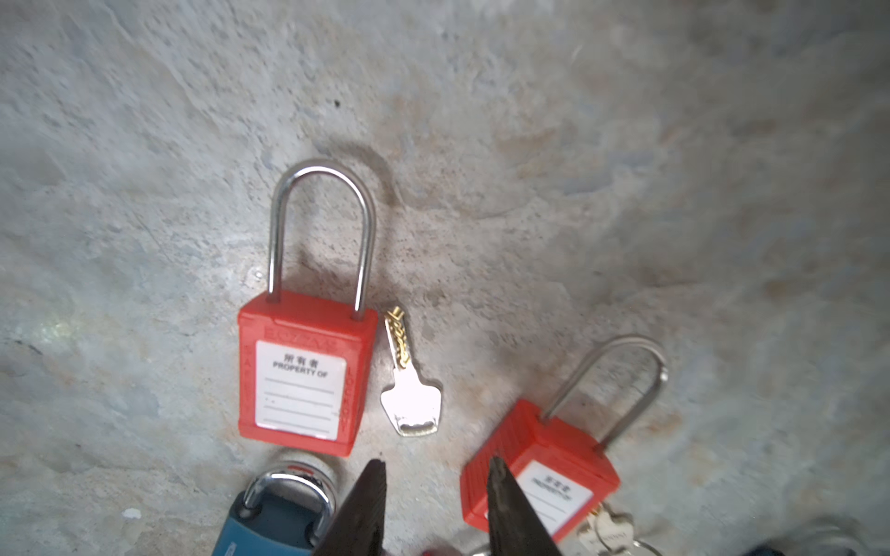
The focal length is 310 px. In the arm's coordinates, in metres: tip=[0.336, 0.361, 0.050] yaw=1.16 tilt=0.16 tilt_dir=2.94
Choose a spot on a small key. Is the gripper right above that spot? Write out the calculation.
Small key: pixel (412, 400)
Going straight down, the gripper lands at: (428, 408)
Error right in the picture ~ -0.006 m
Error up in the picture ~ 0.004 m
Picture right, in the arm's axes = (cos(yaw), sin(yaw)) = (cos(1.16), sin(1.16)) = (0.399, 0.917)
Picture up, in the arm's axes = (-sin(yaw), cos(yaw)) = (-0.917, 0.399)
Move = error right * picture right + error up * picture up = -0.006 * (0.399, 0.917) + 0.004 * (-0.917, 0.399) = (-0.006, -0.004) m
New position = tip + move = (0.336, 0.361) + (-0.006, -0.004) = (0.330, 0.357) m
Length of the move = sqrt((-0.006)**2 + (-0.004)**2) = 0.007 m
Lined up (within 0.02 m)? 0.007 < 0.02, so yes
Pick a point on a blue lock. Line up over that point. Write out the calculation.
Blue lock: pixel (279, 522)
Going straight down, the gripper lands at: (428, 408)
Error right in the picture ~ -0.064 m
Error up in the picture ~ -0.049 m
Picture right, in the arm's axes = (cos(yaw), sin(yaw)) = (cos(1.16), sin(1.16)) = (0.399, 0.917)
Picture up, in the arm's axes = (-sin(yaw), cos(yaw)) = (-0.917, 0.399)
Move = error right * picture right + error up * picture up = -0.064 * (0.399, 0.917) + (-0.049) * (-0.917, 0.399) = (0.019, -0.078) m
New position = tip + move = (0.336, 0.361) + (0.019, -0.078) = (0.355, 0.283) m
Length of the move = sqrt(0.019**2 + (-0.078)**2) = 0.080 m
Lined up before moving (within 0.02 m)? 0.080 >= 0.02, so no
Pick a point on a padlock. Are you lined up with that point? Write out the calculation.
Padlock: pixel (307, 338)
Going straight down, the gripper lands at: (428, 408)
Error right in the picture ~ -0.036 m
Error up in the picture ~ 0.038 m
Picture right, in the arm's axes = (cos(yaw), sin(yaw)) = (cos(1.16), sin(1.16)) = (0.399, 0.917)
Picture up, in the arm's axes = (-sin(yaw), cos(yaw)) = (-0.917, 0.399)
Move = error right * picture right + error up * picture up = -0.036 * (0.399, 0.917) + 0.038 * (-0.917, 0.399) = (-0.049, -0.018) m
New position = tip + move = (0.336, 0.361) + (-0.049, -0.018) = (0.287, 0.343) m
Length of the move = sqrt((-0.049)**2 + (-0.018)**2) = 0.052 m
Lined up (within 0.02 m)? 0.052 >= 0.02, so no
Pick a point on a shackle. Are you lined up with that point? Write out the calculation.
Shackle: pixel (313, 167)
Going straight down, the gripper lands at: (428, 408)
Error right in the picture ~ -0.033 m
Error up in the picture ~ 0.083 m
Picture right, in the arm's axes = (cos(yaw), sin(yaw)) = (cos(1.16), sin(1.16)) = (0.399, 0.917)
Picture up, in the arm's axes = (-sin(yaw), cos(yaw)) = (-0.917, 0.399)
Move = error right * picture right + error up * picture up = -0.033 * (0.399, 0.917) + 0.083 * (-0.917, 0.399) = (-0.089, 0.003) m
New position = tip + move = (0.336, 0.361) + (-0.089, 0.003) = (0.247, 0.364) m
Length of the move = sqrt((-0.089)**2 + 0.003**2) = 0.089 m
Lined up (within 0.02 m)? 0.089 >= 0.02, so no
